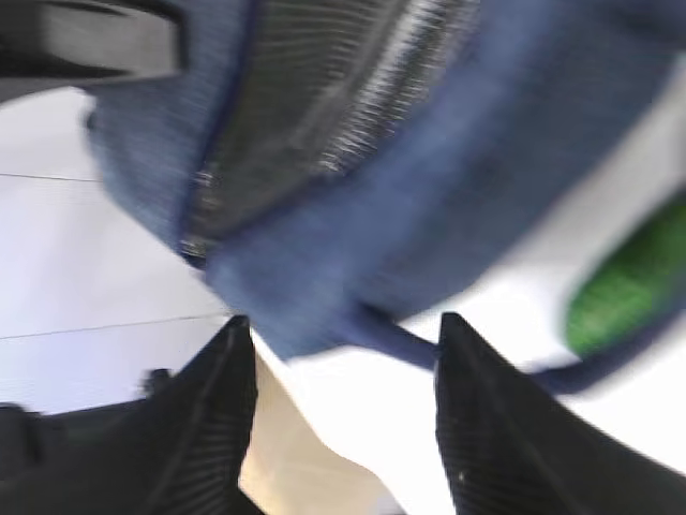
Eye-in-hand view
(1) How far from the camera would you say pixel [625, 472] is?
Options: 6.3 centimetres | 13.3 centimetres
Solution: 6.3 centimetres
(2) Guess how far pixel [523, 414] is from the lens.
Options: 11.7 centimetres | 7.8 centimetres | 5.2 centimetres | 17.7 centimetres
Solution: 7.8 centimetres
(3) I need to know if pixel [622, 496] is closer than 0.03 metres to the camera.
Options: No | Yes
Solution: No
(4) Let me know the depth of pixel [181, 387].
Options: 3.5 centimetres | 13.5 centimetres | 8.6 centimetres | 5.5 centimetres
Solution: 8.6 centimetres
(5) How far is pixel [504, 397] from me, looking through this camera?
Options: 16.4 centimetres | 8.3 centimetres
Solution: 8.3 centimetres
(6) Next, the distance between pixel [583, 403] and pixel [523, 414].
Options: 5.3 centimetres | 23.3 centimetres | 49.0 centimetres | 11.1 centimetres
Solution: 23.3 centimetres
